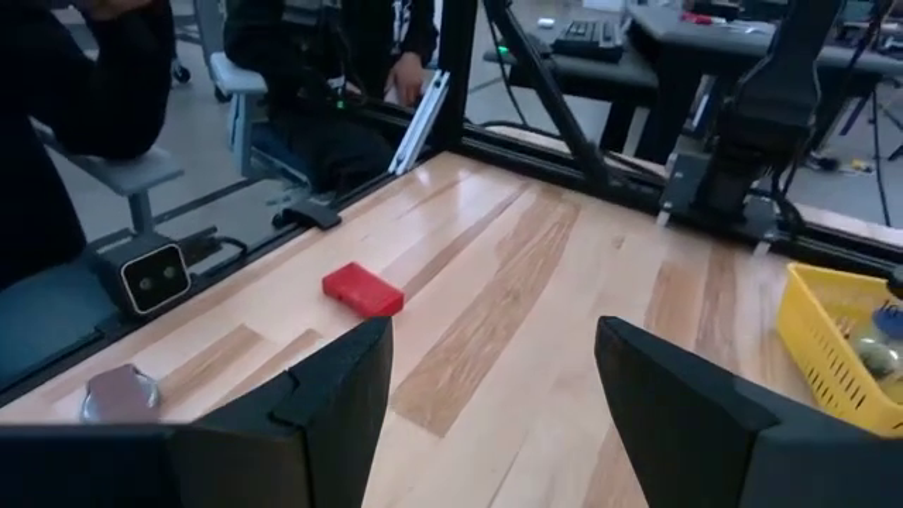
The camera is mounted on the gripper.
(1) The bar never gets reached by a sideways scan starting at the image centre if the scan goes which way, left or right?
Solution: Right.
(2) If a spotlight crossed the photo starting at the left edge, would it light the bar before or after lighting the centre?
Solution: Before.
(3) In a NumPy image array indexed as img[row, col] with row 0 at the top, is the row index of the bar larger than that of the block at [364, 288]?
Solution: Yes.
